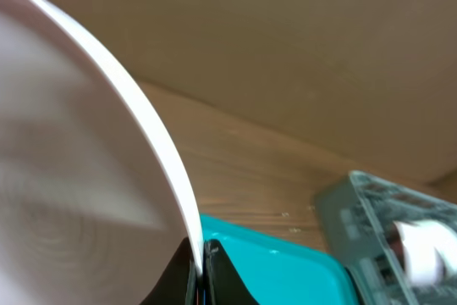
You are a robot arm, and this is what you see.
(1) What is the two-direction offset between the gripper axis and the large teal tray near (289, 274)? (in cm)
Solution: Go 14.8 cm right and 30.8 cm down.
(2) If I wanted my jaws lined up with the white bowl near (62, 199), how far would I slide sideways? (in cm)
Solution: From here, 6.3 cm left.
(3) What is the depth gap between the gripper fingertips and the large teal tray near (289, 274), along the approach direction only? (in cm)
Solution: Estimated 24.9 cm.
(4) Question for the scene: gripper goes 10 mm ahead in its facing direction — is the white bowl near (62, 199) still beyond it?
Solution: Yep.
